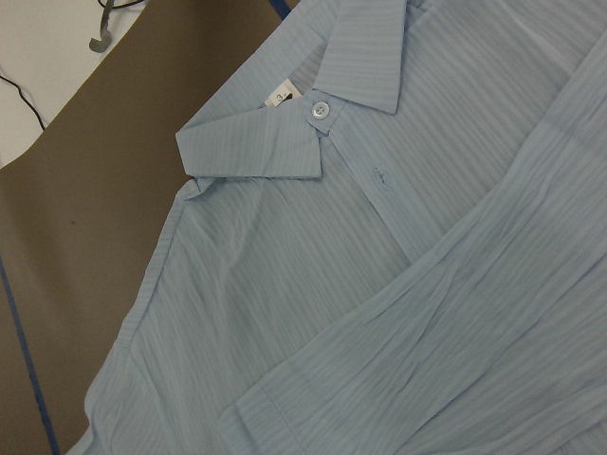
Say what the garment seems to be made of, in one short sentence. It seems to be made of a thin, lightweight woven fabric.
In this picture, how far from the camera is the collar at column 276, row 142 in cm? approximately 32.3 cm
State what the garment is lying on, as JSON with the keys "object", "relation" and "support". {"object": "light blue shirt", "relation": "on", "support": "brown surface"}
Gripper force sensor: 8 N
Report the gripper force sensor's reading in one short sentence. The gripper force sensor reads 8 N.
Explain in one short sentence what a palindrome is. A palindrome is a word or phrase that reads the same forwards and backwards, such as "level".
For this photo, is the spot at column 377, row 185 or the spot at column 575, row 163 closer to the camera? the spot at column 575, row 163
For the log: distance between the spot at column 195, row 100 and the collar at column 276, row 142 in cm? approximately 9.3 cm
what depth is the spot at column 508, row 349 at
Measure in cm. approximately 23.7 cm
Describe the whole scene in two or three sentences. A light blue button-up shirt with fine stripes lies on a brown surface, its collar towards the top and a sleeve folded across the front. Dark blue lines run along parts of the brown surface. A white area with thin dark cables and a small metallic-looking object is visible in the upper left.
